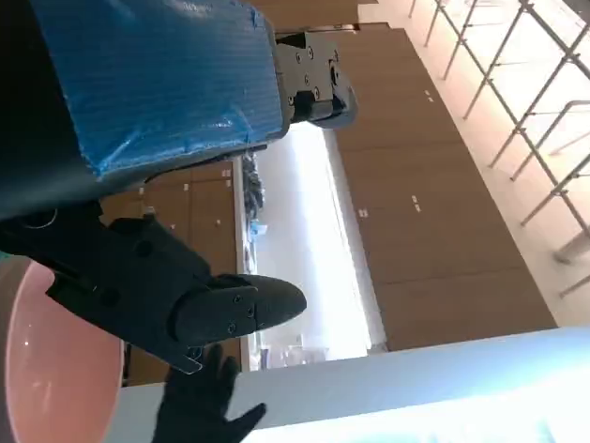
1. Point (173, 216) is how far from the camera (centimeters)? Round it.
208 centimeters
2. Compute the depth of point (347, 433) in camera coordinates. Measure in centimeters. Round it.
99 centimeters
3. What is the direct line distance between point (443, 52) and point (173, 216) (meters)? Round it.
2.84 meters
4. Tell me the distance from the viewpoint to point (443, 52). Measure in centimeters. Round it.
334 centimeters
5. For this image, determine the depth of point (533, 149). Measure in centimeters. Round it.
252 centimeters
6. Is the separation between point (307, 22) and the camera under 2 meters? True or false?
false
